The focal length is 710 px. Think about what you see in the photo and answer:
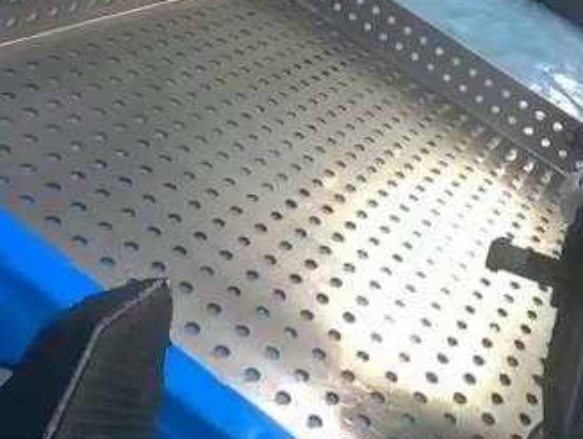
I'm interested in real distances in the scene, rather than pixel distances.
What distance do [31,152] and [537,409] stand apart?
249 millimetres

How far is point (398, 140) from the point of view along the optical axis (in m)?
0.444

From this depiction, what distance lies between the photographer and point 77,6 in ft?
1.286

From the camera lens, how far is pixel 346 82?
478 mm

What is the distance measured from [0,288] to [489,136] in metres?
0.391

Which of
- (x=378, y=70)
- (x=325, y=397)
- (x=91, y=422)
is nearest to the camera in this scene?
(x=91, y=422)

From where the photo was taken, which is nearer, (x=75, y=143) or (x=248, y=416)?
(x=248, y=416)

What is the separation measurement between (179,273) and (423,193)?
177 mm

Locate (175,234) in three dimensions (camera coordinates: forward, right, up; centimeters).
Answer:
(30.2, -4.9, -0.7)

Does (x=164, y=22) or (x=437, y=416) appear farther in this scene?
(x=164, y=22)

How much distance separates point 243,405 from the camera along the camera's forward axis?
0.585ft

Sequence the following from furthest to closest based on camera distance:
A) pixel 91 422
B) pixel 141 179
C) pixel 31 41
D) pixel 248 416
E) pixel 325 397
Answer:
pixel 31 41, pixel 141 179, pixel 325 397, pixel 248 416, pixel 91 422

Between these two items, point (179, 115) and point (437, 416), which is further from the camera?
point (179, 115)

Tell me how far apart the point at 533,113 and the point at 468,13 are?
232 millimetres

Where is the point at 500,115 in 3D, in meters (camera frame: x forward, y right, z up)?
(0.515, 0.155, 0.077)

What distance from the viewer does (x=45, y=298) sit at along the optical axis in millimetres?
182

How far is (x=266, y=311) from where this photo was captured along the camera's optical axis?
288 millimetres

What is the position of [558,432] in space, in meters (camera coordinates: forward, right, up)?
(0.245, 0.096, -0.077)

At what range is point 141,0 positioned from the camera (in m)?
0.439

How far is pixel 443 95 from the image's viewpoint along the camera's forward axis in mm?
526

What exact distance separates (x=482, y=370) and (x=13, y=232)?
0.687 feet

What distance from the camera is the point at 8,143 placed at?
0.306 m

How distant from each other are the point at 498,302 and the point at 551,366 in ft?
0.312
